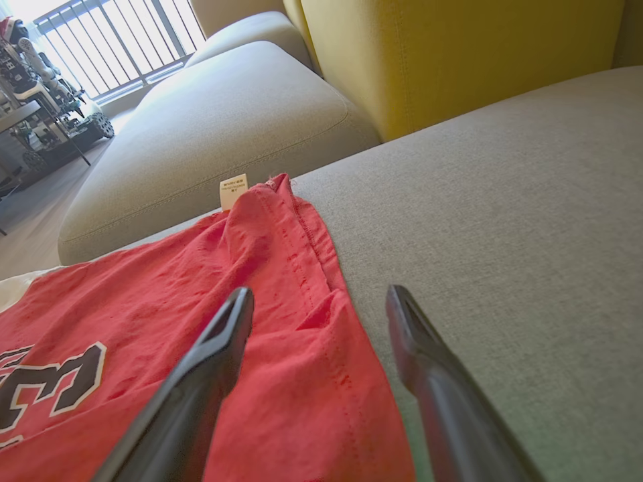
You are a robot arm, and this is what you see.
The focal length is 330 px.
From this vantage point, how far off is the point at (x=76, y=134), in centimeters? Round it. 225 centimeters
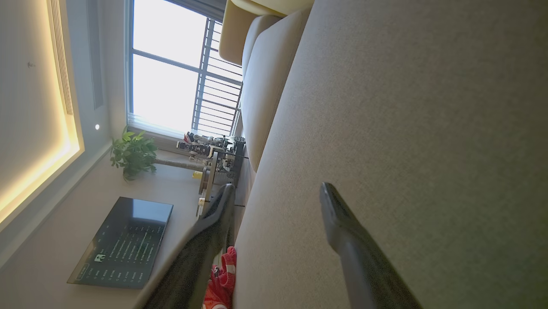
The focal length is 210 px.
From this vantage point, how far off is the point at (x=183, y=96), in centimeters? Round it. 363 centimeters
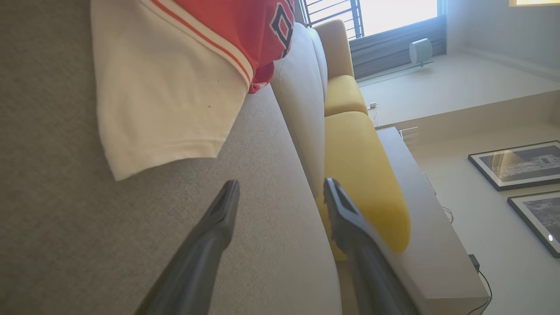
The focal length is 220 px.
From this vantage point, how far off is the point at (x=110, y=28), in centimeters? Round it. 13 centimeters
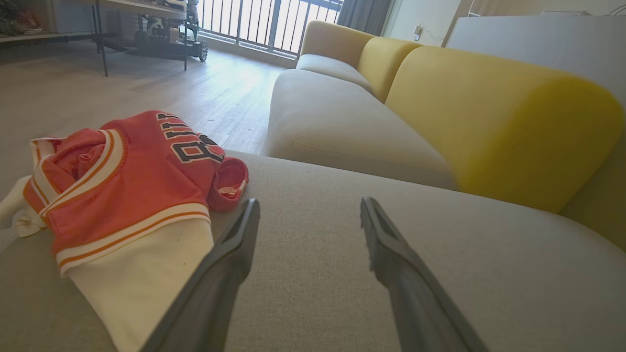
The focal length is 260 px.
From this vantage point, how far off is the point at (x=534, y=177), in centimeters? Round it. 69 centimeters
